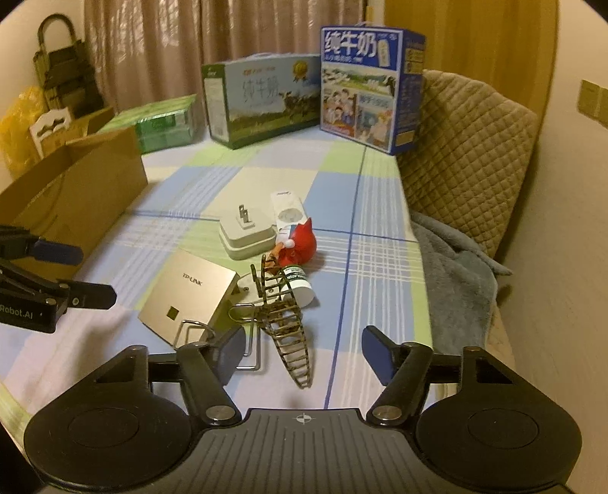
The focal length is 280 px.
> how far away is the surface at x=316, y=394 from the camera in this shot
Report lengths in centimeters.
21.3 cm.
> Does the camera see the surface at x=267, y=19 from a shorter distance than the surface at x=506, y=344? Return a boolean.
False
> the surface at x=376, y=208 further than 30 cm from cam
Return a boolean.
True
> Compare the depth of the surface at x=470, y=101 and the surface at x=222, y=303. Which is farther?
The surface at x=470, y=101.
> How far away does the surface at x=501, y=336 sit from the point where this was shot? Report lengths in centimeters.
58.3 cm.
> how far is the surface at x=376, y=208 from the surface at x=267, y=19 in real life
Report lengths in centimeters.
139.8 cm.
